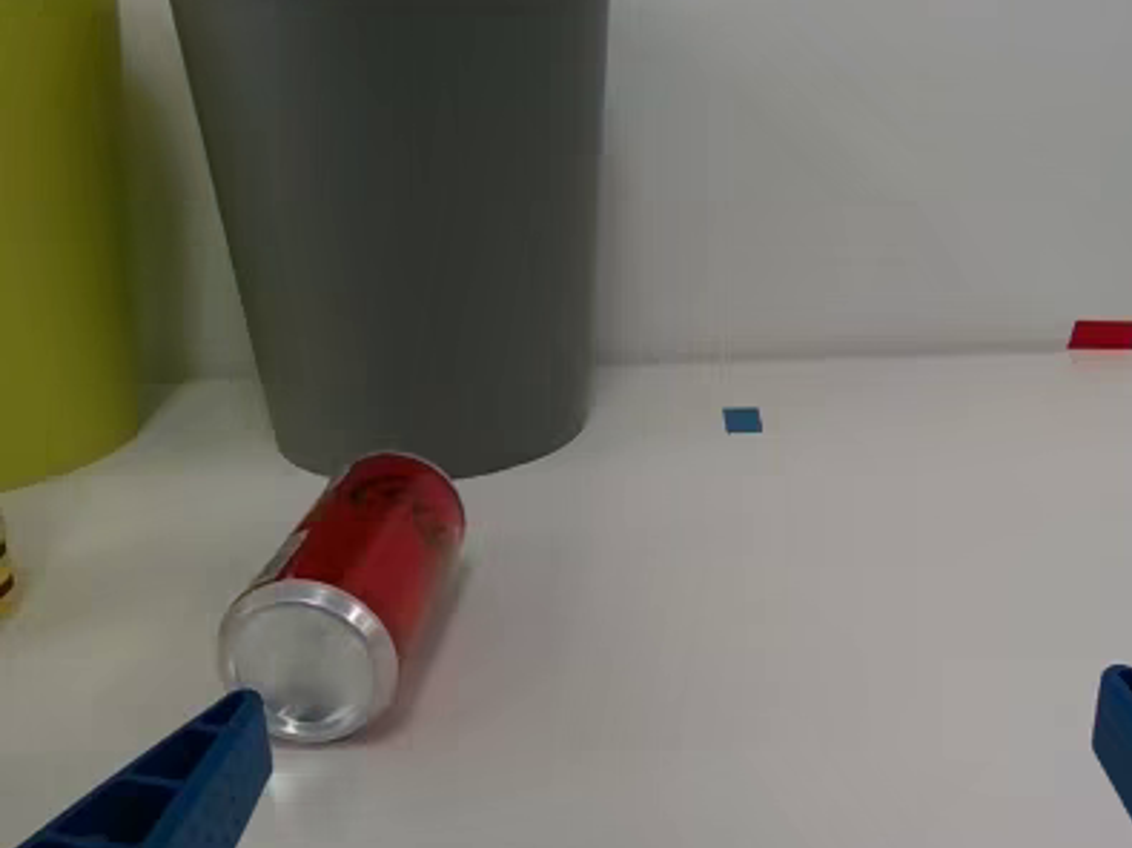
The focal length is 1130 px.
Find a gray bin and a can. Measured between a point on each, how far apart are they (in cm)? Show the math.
Gray bin: pixel (402, 207), depth ~ 46.6 cm
Can: pixel (351, 591), depth ~ 31.9 cm
Offset in the image plane ~ 13.4 cm
Depth offset = 46.6 - 31.9 = 14.7 cm
Distance = sqrt(offset in the image plane**2 + depth offset**2) = sqrt(13.4**2 + 14.7**2) = 19.9 cm
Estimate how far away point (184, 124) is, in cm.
61.6
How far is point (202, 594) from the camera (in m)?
0.42
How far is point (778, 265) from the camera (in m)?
0.68
